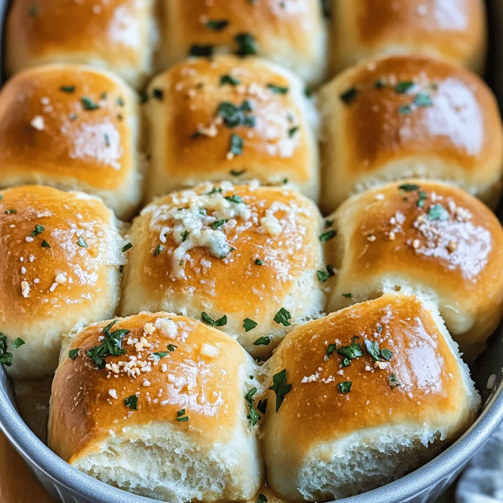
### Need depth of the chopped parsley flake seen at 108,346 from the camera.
27.6 cm

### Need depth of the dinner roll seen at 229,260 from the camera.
29.5 cm

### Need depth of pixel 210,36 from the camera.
35.8 cm

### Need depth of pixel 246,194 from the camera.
31.3 cm

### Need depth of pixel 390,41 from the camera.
36.2 cm

